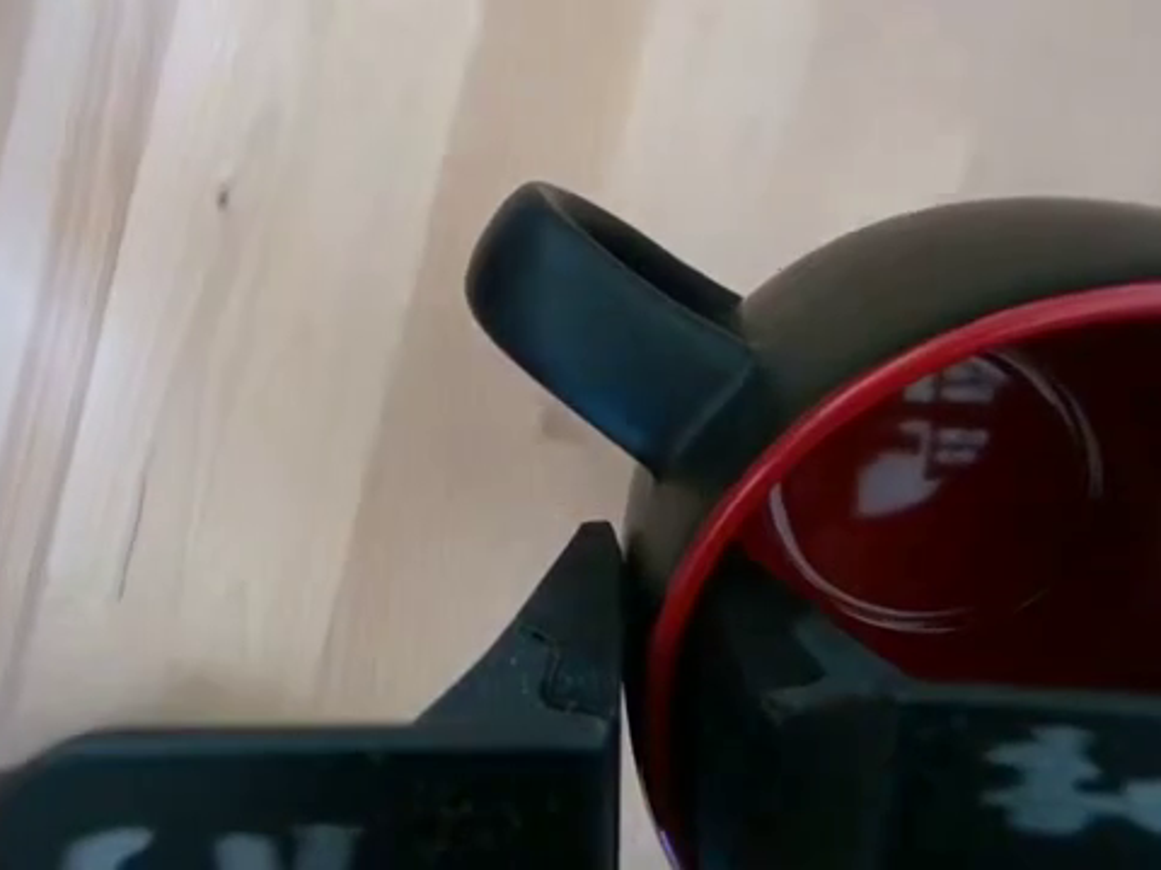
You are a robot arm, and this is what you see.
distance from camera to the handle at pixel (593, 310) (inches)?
3.2 inches
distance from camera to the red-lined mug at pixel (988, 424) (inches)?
4.8 inches
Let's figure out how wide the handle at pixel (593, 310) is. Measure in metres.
0.031 metres
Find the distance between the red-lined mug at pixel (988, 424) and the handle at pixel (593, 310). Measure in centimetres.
7.7 centimetres
